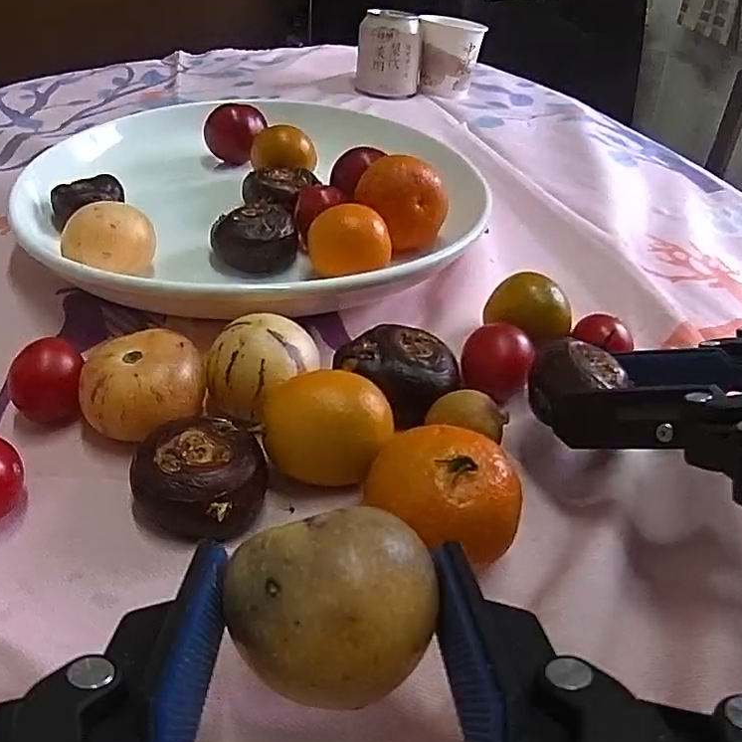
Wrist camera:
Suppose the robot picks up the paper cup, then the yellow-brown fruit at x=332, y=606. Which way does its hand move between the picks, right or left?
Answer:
left
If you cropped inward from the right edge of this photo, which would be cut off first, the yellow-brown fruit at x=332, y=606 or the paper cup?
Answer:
the paper cup
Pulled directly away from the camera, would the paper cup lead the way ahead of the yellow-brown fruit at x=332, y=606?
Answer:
yes
